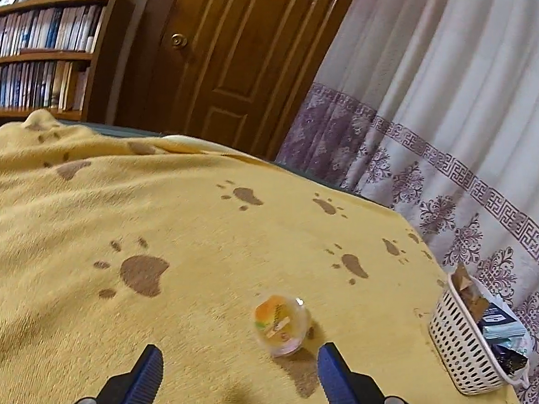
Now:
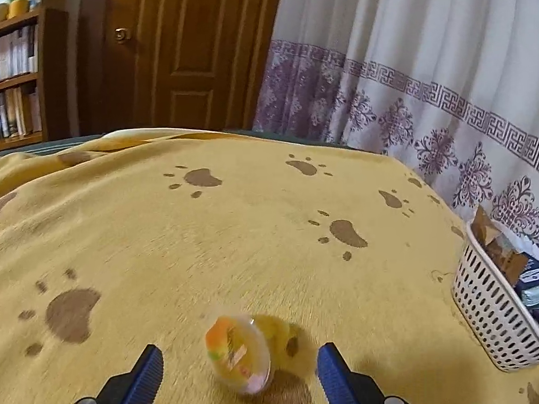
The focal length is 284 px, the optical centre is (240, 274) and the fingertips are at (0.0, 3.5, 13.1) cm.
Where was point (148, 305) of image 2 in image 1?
[206, 282]
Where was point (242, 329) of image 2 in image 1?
[289, 306]
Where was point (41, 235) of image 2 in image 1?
[114, 205]
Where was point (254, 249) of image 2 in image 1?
[284, 261]
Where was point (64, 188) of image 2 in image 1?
[133, 172]
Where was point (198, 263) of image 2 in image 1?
[243, 261]
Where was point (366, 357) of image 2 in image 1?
[358, 366]
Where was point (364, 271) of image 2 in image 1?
[363, 296]
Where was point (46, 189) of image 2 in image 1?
[119, 168]
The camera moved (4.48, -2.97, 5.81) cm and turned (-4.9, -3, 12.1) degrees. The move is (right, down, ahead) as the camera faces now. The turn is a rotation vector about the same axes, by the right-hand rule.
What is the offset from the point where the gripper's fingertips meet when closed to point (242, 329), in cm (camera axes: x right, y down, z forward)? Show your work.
In image 1: (289, 306)
Lens distortion: small
With the camera's turn undone = (289, 306) rotated by (4.9, 3, -12.1) degrees = (307, 269)
Parallax in x = 307 - 242 = 65 px
Pixels from centre = 307 - 240 = 67 px
Depth = (focal length * move right - pixels from centre * move ahead) / parallax = (284 * 4.48 - 67 * 5.81) / 65 = (1272.32 - 389.27) / 65 = 883.05 / 65 = 13.6 cm
Right of the camera = (x - centre x) * depth / focal length = (242 - 240) * 13.6 / 284 = 0.1 cm
Down from the camera = (y - centre y) * depth / focal length = (329 - 274) * 13.6 / 284 = 2.6 cm
Offset = (right, down, depth) - fingertips = (0.1, 2.6, 13.6) - (0.0, 3.5, 13.1) = (0.1, -0.9, 0.5) cm
Would the fingertips close on that exact spot? maybe
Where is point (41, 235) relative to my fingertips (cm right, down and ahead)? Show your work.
In image 1: (114, 205)
Lens distortion: too large to triangulate
Depth by eye: about 19.4 cm
Right of the camera: about -16.7 cm
Down from the camera: about -3.2 cm
Offset = (right, down, depth) - fingertips = (-16.7, -3.2, 19.4) - (0.0, 3.5, 13.1) = (-16.7, -6.7, 6.3) cm
Would the fingertips close on that exact spot? no
